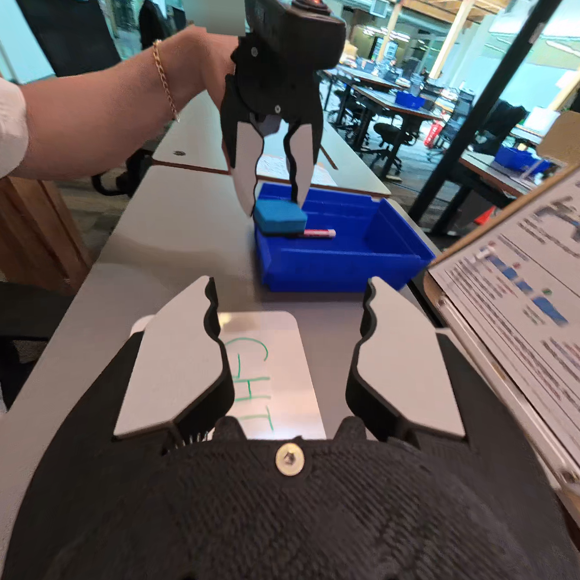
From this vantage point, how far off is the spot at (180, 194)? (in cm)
57.8 centimeters
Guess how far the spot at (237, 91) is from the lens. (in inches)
8.4 inches
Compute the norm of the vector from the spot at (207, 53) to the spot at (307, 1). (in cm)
15.5 centimeters
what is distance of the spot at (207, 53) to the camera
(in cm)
23.9 centimeters
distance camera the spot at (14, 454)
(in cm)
22.0 centimeters
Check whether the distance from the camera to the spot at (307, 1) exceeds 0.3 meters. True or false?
false
